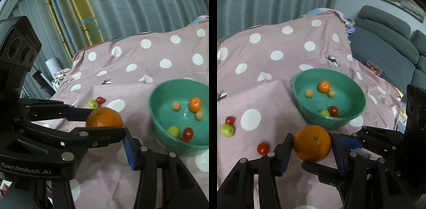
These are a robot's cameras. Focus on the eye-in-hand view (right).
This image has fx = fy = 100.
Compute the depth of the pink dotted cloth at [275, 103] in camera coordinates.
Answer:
about 10.4 in
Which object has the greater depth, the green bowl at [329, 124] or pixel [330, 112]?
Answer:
pixel [330, 112]
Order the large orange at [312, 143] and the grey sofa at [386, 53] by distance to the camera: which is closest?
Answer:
the large orange
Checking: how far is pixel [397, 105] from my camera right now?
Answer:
about 18.1 in
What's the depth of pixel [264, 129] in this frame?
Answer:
about 8.6 in
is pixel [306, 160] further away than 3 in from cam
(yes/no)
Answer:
yes
